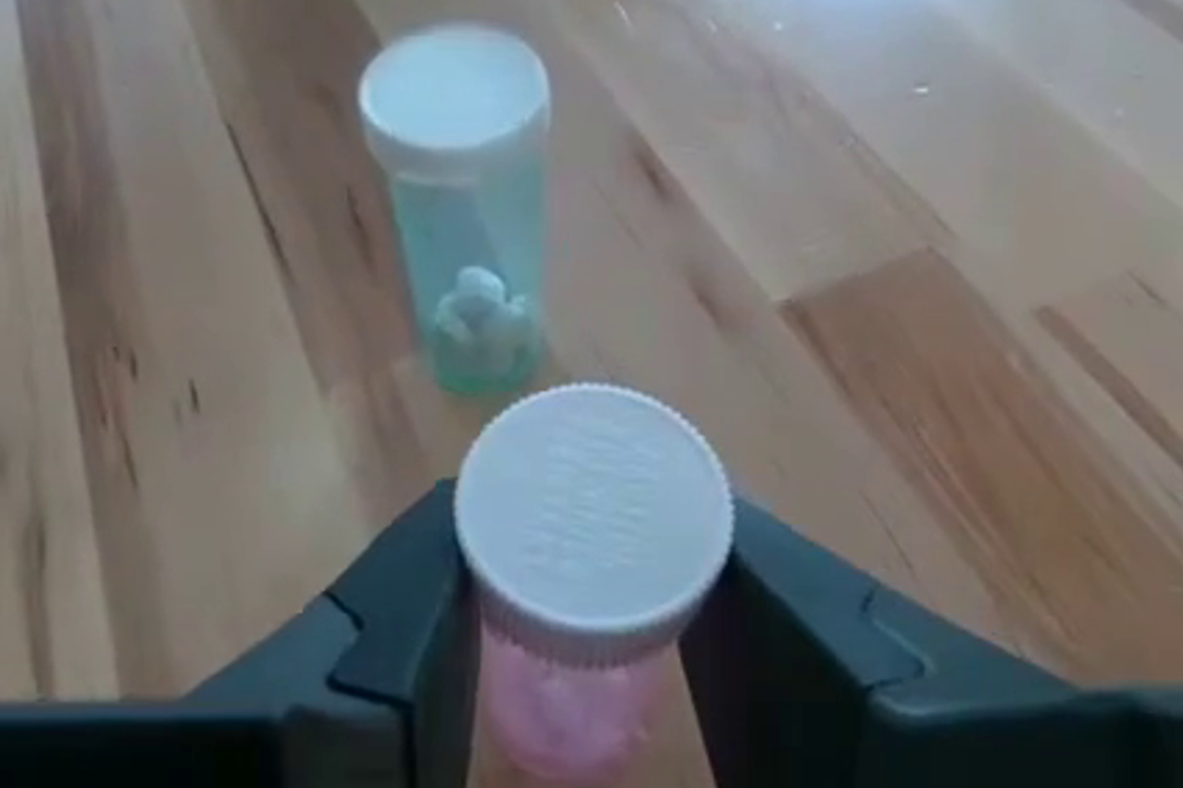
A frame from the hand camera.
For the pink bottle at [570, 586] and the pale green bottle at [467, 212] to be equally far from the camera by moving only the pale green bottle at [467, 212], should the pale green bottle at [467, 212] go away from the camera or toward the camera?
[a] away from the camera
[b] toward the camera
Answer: b
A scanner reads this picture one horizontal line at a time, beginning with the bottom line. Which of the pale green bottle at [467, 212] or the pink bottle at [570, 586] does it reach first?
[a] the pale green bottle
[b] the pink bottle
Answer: b
